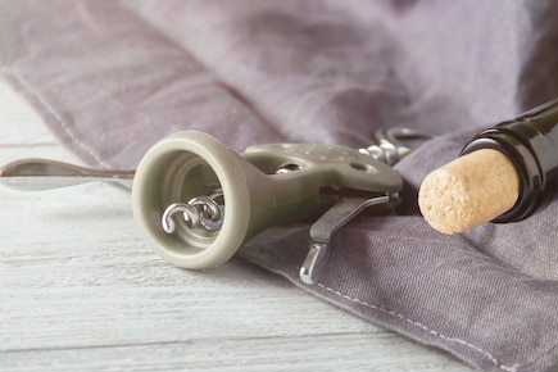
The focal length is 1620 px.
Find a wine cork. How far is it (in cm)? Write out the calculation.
Pixel: (468, 191)
Edge pixels: (422, 213), (515, 169)
Span in pixels = sqrt((515 - 422)^2 + (213 - 169)^2) = 103 px
Actual span: about 2.9 cm
Distance from the camera = focal length * actual span / span in pixels = 1620 * 2.9 / 103 = 45.6 cm
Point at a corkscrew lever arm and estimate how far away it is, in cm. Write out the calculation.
Pixel: (331, 228)
Edge pixels: (299, 275), (381, 195)
Span in pixels = sqrt((381 - 299)^2 + (275 - 195)^2) = 115 px
Actual span: about 3.6 cm
Distance from the camera = focal length * actual span / span in pixels = 1620 * 3.6 / 115 = 50.7 cm
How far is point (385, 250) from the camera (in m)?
0.508
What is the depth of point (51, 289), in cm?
50.6
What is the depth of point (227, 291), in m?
0.505
